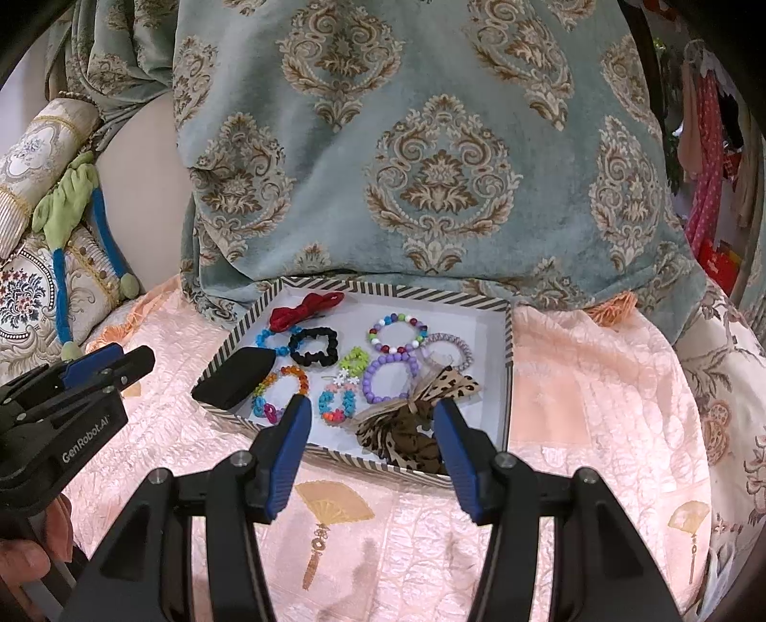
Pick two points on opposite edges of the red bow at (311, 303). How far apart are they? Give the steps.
Real size ≈ 10.1 cm
Edges: (269, 324), (336, 291)
Size in pixels = √((336 − 269)² + (324 − 291)²) = 75 px
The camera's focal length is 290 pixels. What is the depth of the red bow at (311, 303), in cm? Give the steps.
Distance = focal length × real size ÷ size in pixels = 290 × 10.1 ÷ 75 = 39.1 cm
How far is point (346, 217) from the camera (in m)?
0.384
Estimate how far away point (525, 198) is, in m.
0.323
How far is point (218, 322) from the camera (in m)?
0.434
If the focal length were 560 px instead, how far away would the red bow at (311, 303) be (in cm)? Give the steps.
Distance = focal length × real size ÷ size in pixels = 560 × 10.1 ÷ 75 = 75.4 cm
